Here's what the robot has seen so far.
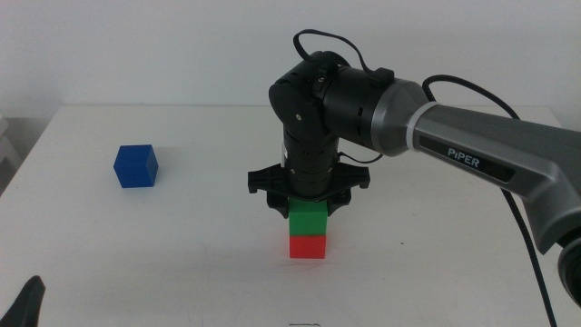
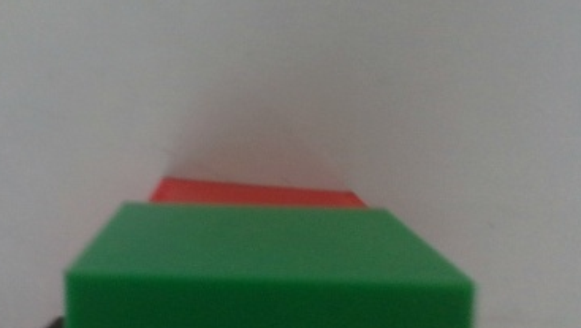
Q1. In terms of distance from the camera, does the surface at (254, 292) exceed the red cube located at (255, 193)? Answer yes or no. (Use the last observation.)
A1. No.

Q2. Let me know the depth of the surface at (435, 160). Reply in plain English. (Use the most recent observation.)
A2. 186 millimeters.

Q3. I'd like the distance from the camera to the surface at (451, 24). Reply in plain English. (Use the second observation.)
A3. Around 183 millimeters.

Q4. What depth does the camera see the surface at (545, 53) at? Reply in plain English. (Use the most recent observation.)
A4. Approximately 186 millimeters.

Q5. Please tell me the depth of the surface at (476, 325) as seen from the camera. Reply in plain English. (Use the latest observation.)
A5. The camera is 192 millimeters from the surface at (476, 325).

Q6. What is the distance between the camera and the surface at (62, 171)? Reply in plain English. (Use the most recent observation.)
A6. Close to 180 millimeters.

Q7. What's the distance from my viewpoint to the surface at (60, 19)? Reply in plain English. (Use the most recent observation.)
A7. Somewhere near 175 millimeters.

